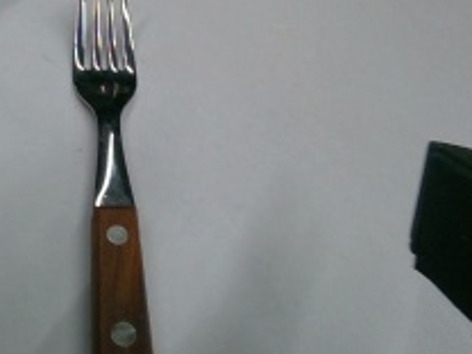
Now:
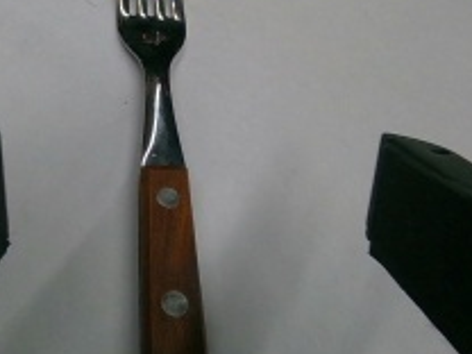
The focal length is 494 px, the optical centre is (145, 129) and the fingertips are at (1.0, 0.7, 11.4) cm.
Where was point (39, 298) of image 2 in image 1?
out of view
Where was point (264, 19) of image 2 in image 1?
[210, 68]
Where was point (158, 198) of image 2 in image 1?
[108, 235]
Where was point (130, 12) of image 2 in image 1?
[85, 66]
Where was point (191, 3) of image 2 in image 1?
[142, 56]
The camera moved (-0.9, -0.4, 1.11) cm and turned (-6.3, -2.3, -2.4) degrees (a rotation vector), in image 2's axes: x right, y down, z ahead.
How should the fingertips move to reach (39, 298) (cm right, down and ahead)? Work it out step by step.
Same point in image 1: out of view, so can't triangulate
Depth ≈ 12.0 cm
Right of the camera = (x - centre x) * depth / focal length = (39 - 145) * 12.0 / 494 = -2.6 cm
Down from the camera = (y - centre y) * depth / focal length = (298 - 129) * 12.0 / 494 = 4.1 cm
Offset = (right, down, depth) - fingertips = (-2.6, 4.1, 12.0) - (1.0, 0.7, 11.4) = (-3.6, 3.4, 0.6) cm
Between the fingers? no
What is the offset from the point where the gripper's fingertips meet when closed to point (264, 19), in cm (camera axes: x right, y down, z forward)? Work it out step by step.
Same point in image 1: (210, 68)
Lens distortion: small
With the camera's turn undone = (210, 68) rotated by (6.3, 2.3, 2.4) degrees = (236, 15)
Parallax in x = 236 - 264 = -28 px
Pixels from centre = 236 - 145 = 91 px
Depth = (focal length * move right - pixels from centre * move ahead) / parallax = (494 * (-0.9) - 91 * 1.11) / (-28) = (-444.6 - 101.01) / (-28) = -545.61 / (-28) = 19.5 cm
Right of the camera = (x - centre x) * depth / focal length = (264 - 145) * 19.5 / 494 = 4.7 cm
Down from the camera = (y - centre y) * depth / focal length = (19 - 129) * 19.5 / 494 = -4.3 cm
Offset = (right, down, depth) - fingertips = (4.7, -4.3, 19.5) - (1.0, 0.7, 11.4) = (3.7, -5.0, 8.1) cm
Between the fingers? no
